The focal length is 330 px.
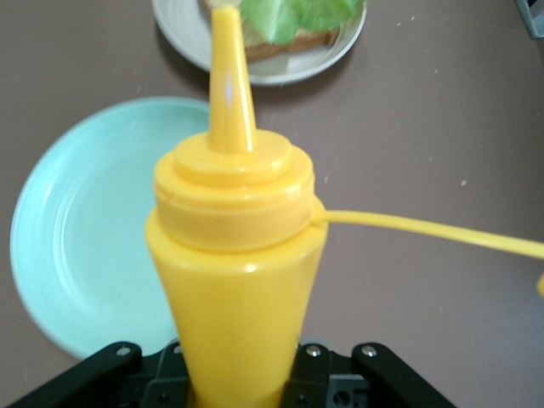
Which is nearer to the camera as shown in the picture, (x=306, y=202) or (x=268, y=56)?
(x=306, y=202)

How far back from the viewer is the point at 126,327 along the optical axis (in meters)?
0.23

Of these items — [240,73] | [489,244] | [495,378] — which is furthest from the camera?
[489,244]

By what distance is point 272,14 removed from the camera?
0.28 m

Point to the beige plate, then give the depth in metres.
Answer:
[191, 38], 0.297 metres

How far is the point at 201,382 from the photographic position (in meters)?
0.09

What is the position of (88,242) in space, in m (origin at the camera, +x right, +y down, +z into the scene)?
(-0.142, 0.029, 0.250)

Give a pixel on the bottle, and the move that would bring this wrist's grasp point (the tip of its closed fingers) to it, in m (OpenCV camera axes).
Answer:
[234, 264], offset (0.003, -0.048, -0.101)

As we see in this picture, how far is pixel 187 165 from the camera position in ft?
0.21

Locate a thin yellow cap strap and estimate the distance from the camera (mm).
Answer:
(424, 229), 276 mm

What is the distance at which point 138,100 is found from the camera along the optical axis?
0.959 feet

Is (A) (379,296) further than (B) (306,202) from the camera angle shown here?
Yes

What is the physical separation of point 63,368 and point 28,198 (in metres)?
0.12

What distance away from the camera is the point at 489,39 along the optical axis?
0.34 metres

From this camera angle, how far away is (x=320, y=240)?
0.07 m

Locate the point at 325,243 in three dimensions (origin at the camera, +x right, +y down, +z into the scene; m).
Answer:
(0.042, 0.031, 0.269)

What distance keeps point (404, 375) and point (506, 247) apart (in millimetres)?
249

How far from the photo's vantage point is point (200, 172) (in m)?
0.06

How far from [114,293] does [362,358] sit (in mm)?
203

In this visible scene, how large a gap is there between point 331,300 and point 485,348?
12.7 centimetres
